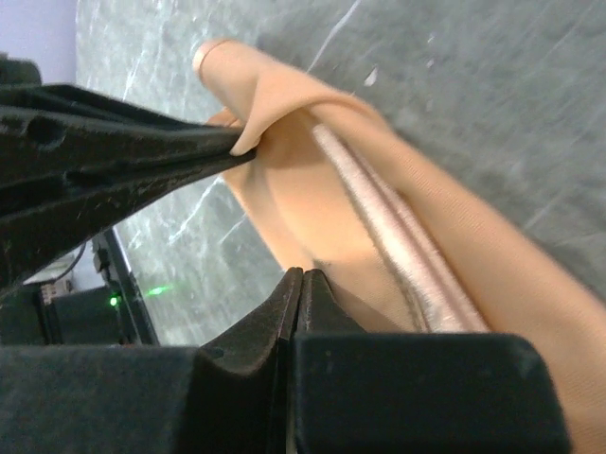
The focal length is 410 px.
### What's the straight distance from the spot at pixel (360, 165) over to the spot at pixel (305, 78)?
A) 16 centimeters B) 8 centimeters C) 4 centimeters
C

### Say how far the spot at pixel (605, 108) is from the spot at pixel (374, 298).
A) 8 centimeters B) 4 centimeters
A

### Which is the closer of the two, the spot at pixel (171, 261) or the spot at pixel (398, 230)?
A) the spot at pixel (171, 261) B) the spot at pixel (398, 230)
B

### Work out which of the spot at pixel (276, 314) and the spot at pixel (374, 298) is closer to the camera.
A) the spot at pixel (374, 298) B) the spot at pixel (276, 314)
B

